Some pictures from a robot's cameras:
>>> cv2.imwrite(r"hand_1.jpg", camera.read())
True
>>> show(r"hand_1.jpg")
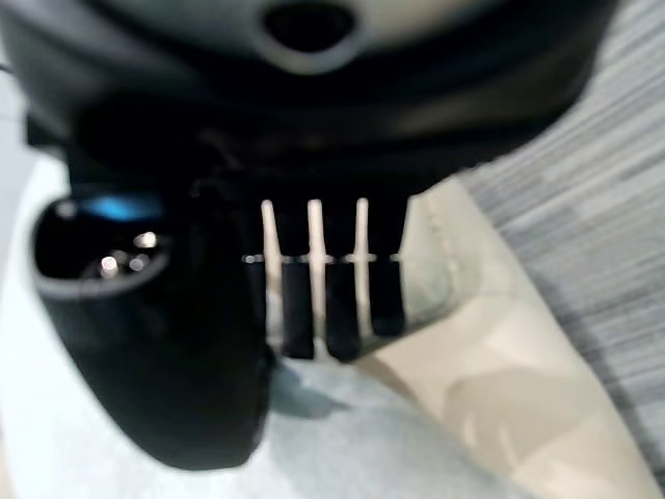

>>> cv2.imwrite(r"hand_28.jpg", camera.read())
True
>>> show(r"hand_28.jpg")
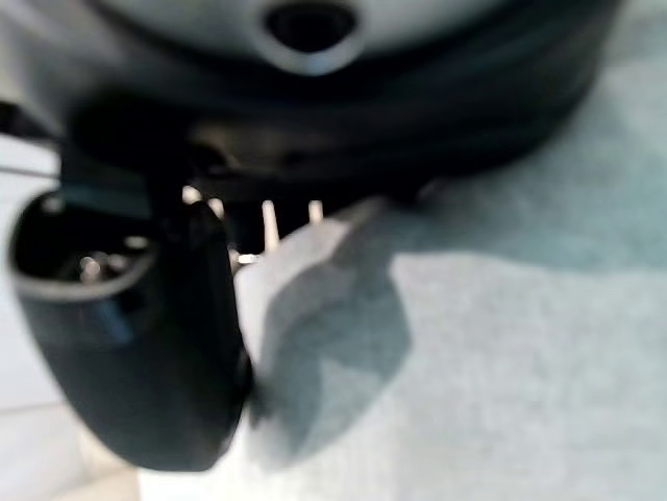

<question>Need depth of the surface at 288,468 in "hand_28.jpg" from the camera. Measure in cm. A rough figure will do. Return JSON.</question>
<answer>{"value_cm": 9}</answer>
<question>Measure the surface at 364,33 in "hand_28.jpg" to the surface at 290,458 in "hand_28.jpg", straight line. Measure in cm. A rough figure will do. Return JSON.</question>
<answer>{"value_cm": 10}</answer>
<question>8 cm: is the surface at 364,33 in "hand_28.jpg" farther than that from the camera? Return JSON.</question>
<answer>{"value": false}</answer>
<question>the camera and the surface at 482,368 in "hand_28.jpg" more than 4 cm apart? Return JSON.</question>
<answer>{"value": true}</answer>
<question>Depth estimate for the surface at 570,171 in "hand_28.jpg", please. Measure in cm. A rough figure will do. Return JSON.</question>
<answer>{"value_cm": 7}</answer>
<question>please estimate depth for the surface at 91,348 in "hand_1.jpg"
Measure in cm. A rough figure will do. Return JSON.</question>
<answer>{"value_cm": 7}</answer>
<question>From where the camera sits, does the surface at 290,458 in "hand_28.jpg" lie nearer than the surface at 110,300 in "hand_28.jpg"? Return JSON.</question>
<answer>{"value": false}</answer>
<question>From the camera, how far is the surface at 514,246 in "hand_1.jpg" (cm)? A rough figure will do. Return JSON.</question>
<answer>{"value_cm": 61}</answer>
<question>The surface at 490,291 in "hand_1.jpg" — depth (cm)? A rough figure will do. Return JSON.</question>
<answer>{"value_cm": 28}</answer>
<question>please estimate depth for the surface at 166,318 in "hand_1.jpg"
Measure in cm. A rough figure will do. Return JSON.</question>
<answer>{"value_cm": 7}</answer>
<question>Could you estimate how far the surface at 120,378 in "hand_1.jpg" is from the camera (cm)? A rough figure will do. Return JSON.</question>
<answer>{"value_cm": 7}</answer>
